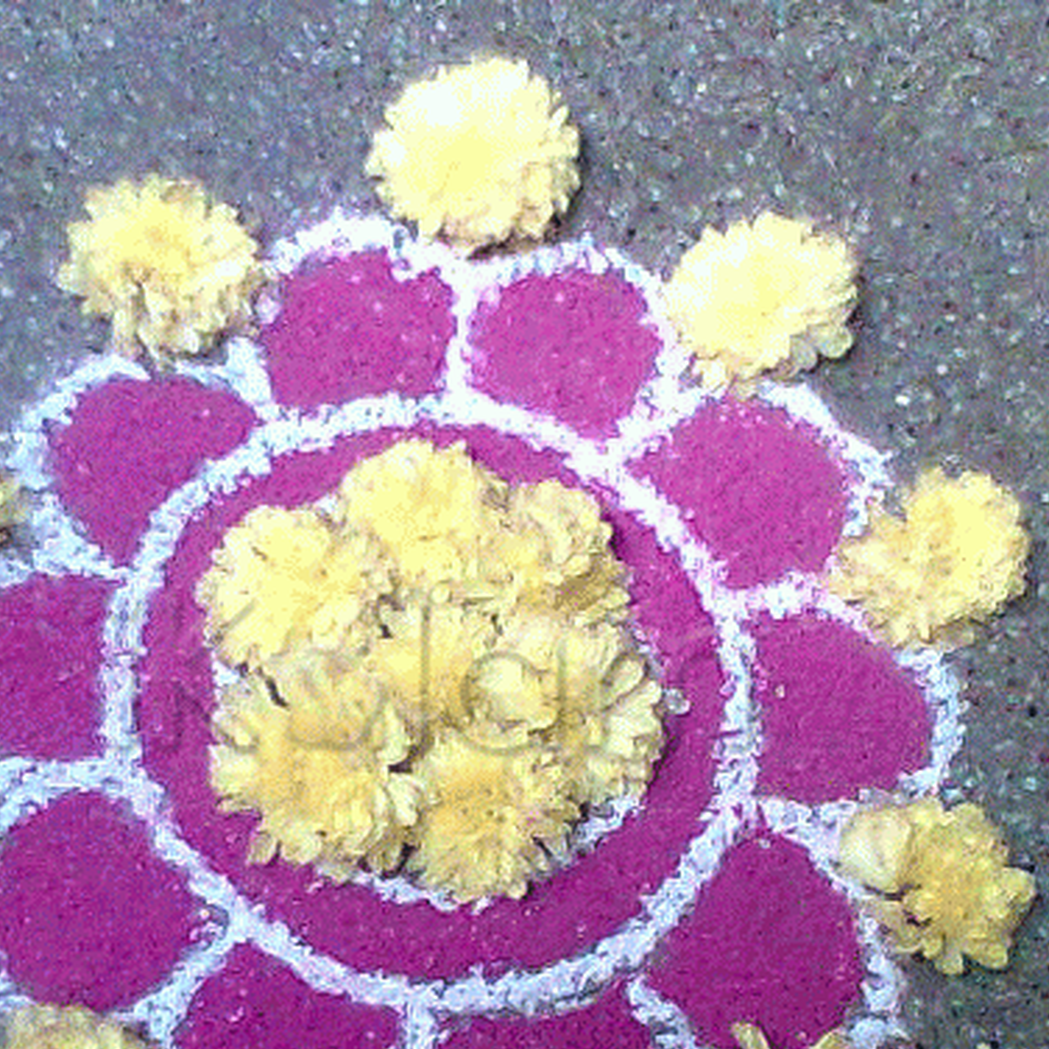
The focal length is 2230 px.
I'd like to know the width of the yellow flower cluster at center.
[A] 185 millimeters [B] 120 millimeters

[B]

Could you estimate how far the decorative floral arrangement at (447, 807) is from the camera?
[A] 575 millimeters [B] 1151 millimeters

[A]

